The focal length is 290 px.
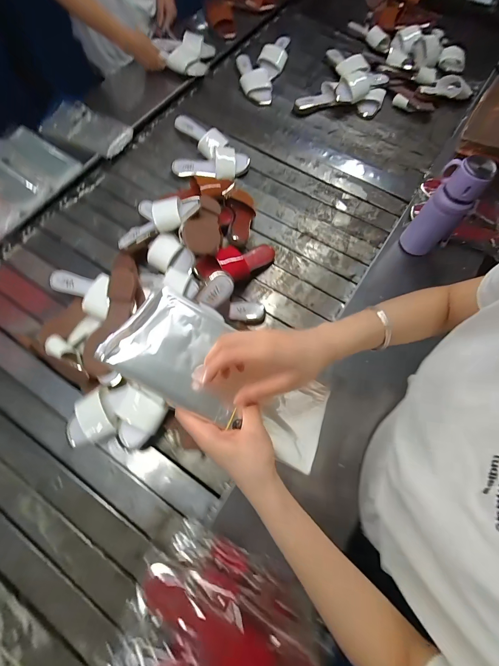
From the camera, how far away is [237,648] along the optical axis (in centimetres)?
36.9

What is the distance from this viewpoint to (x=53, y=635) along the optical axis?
0.494 m

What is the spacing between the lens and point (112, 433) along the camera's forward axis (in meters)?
0.594

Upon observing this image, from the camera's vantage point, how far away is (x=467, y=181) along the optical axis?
54.5 cm

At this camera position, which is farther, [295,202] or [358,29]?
[358,29]

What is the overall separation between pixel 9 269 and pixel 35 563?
67.1cm

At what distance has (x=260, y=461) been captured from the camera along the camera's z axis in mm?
279

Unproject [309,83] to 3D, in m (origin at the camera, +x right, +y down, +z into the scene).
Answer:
(0.216, -0.900, 1.048)

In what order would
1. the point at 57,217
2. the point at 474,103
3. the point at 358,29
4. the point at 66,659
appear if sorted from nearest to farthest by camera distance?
the point at 66,659 < the point at 57,217 < the point at 474,103 < the point at 358,29

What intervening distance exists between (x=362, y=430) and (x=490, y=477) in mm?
395

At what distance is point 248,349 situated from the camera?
0.289m

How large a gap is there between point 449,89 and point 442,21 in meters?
0.347

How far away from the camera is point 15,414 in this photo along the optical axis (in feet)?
2.085

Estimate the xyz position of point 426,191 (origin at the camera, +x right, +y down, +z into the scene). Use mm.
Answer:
(483, -386, 786)

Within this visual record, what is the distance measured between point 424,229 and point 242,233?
44.3 centimetres

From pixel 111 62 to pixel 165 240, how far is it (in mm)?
891

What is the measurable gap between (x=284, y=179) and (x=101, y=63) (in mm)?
845

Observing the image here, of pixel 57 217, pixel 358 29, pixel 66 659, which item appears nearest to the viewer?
pixel 66 659

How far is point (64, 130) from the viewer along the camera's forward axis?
0.892m

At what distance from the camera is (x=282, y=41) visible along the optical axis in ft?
3.319

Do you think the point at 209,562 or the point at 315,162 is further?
the point at 315,162

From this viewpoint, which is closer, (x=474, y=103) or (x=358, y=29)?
(x=474, y=103)

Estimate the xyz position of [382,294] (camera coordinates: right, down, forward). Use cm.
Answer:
(33.3, -9.5, 71.9)
